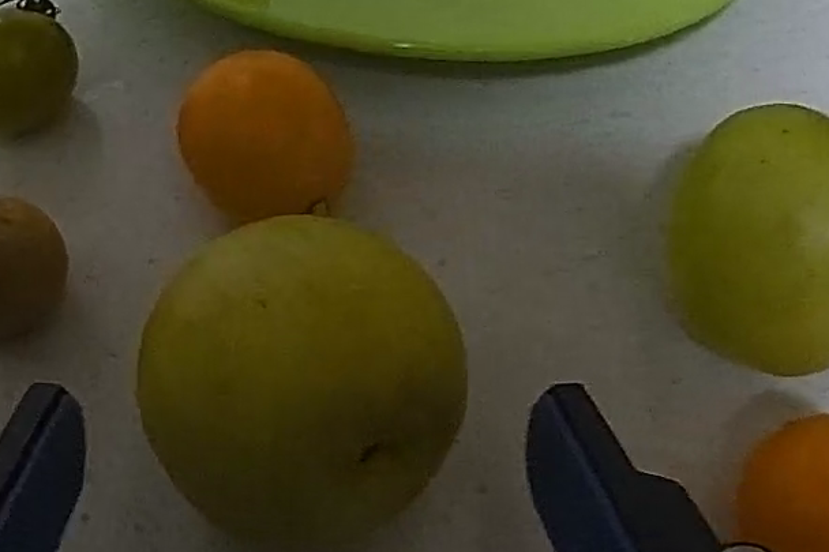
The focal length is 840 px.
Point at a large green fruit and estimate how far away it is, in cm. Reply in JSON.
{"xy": [304, 360], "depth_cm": 10.3}
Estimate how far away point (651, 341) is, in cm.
14.9
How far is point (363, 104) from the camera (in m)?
0.188
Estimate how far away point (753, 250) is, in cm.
12.2
